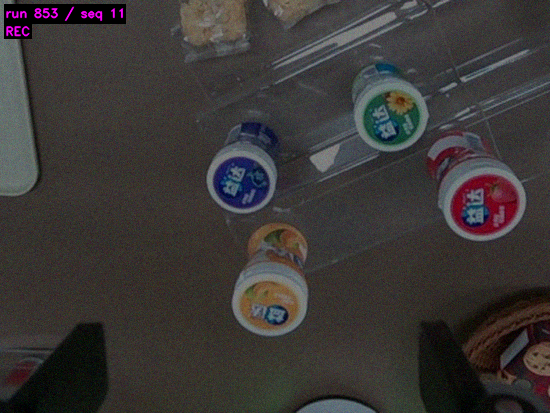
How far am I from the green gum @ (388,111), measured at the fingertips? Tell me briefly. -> 27.3cm, roughly.
